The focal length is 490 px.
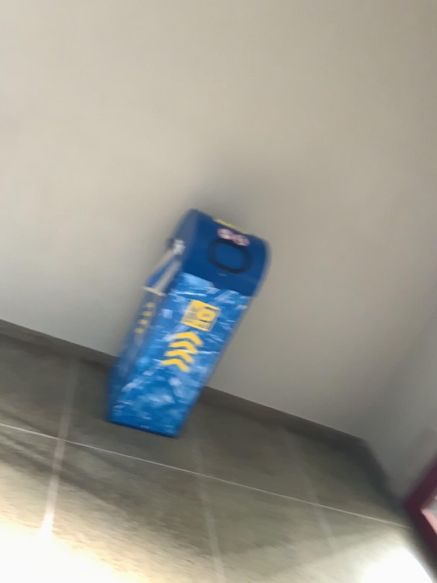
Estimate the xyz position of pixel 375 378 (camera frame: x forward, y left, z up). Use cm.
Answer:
(318, -102, -57)

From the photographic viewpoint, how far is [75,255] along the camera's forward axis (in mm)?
2521

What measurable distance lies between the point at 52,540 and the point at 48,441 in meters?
0.47

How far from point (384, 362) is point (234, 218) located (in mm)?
1404

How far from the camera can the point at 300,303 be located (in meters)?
2.86

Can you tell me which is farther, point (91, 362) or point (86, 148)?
point (91, 362)

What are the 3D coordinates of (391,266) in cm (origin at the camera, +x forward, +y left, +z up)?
(286, -101, 14)

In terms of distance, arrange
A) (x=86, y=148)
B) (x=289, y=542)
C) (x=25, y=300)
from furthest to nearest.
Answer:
1. (x=25, y=300)
2. (x=86, y=148)
3. (x=289, y=542)

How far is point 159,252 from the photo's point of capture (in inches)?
102

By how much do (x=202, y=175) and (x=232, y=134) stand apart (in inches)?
9.8

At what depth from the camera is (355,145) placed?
254cm

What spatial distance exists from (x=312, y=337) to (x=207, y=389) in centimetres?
71

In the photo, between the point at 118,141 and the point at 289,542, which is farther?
the point at 118,141

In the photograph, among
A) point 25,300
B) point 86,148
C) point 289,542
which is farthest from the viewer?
point 25,300

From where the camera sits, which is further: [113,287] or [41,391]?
[113,287]

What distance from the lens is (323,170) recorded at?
257 cm

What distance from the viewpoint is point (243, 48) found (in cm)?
227

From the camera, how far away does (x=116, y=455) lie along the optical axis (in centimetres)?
216

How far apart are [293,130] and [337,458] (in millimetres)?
1992

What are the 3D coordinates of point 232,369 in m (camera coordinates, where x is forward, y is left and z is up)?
(2.96, -0.08, -0.48)

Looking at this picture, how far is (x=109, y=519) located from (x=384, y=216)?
205 cm

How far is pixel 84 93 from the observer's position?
2.23 m

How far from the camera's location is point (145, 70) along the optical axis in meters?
2.24
